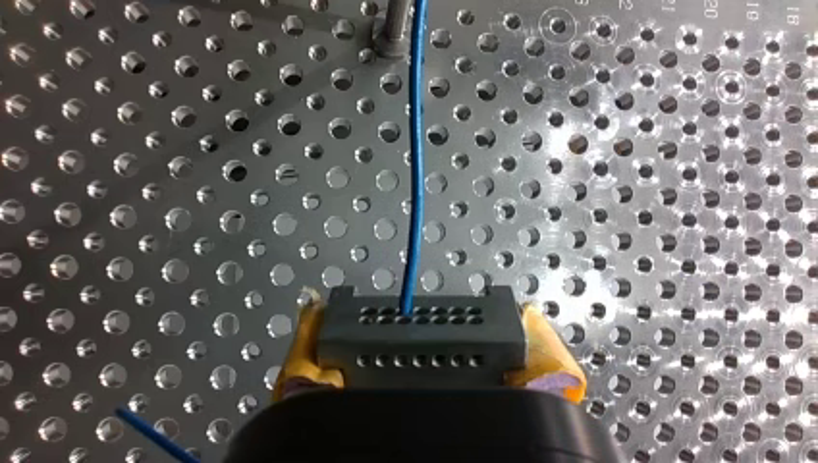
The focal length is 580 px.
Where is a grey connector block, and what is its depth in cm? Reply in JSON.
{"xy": [450, 348], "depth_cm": 11.5}
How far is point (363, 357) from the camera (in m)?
0.117
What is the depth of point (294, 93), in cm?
23.3
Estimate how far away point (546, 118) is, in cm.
24.6
